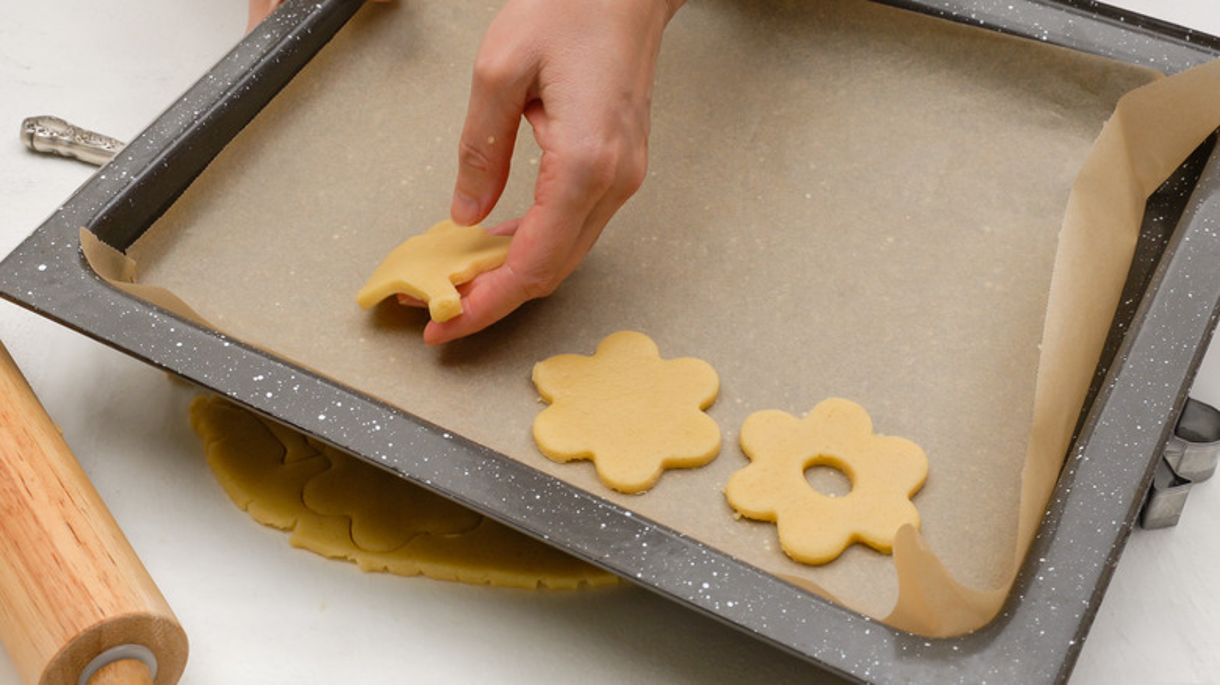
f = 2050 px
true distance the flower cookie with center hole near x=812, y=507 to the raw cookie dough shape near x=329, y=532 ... 184 millimeters
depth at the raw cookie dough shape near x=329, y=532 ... 775 millimeters
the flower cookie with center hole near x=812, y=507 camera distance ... 735 millimeters
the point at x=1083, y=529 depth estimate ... 685 millimeters
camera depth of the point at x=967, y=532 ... 736 millimeters
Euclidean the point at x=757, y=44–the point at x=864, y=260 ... 137 millimeters
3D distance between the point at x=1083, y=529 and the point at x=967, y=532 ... 59 millimeters
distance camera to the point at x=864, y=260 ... 822 millimeters
